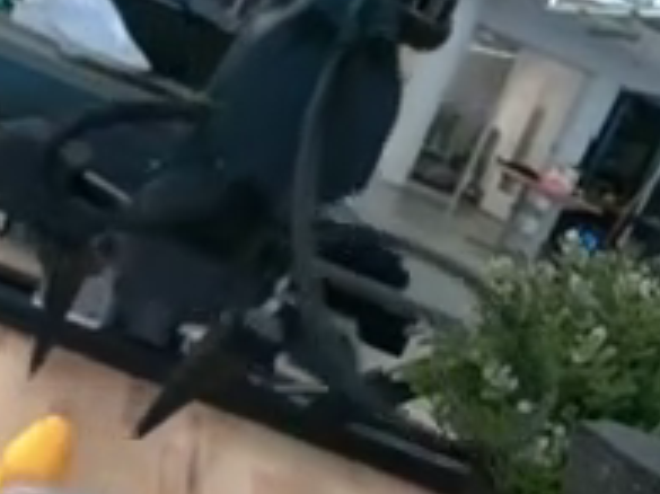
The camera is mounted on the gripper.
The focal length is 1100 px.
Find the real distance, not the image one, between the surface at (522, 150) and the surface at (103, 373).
About 4.225 m, straight-line.
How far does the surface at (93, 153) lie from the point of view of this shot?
About 0.479 m from the camera.
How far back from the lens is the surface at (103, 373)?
0.717 m from the camera.
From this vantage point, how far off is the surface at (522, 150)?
4.809 m or so.
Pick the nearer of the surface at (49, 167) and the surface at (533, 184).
I'd say the surface at (49, 167).
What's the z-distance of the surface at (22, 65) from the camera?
0.970 m.
